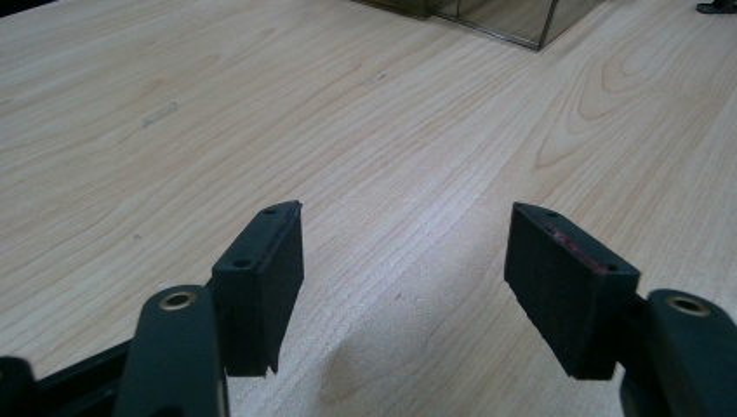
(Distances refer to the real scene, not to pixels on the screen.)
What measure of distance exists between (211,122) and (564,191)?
0.179 meters

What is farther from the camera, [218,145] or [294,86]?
[294,86]

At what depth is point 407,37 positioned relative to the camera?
256 millimetres

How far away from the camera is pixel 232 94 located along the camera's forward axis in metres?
0.223

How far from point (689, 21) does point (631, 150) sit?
149 mm

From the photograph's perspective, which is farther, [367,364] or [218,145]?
[218,145]

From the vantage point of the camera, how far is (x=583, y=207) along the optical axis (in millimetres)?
149

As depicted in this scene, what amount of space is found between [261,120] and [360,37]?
0.347 feet

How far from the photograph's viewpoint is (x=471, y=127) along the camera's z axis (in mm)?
187

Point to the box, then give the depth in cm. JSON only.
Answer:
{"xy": [513, 18], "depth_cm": 23.7}

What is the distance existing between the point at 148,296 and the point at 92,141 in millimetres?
115

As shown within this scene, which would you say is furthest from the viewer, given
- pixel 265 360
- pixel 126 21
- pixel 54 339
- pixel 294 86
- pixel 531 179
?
pixel 126 21

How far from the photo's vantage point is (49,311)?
13.5 cm

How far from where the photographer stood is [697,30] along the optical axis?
0.766ft

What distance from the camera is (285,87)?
0.733 ft

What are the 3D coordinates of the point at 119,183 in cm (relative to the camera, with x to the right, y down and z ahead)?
(-11.8, -1.2, 17.8)

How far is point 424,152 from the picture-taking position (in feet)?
0.583

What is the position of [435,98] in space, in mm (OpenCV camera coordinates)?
(36, -61, 206)
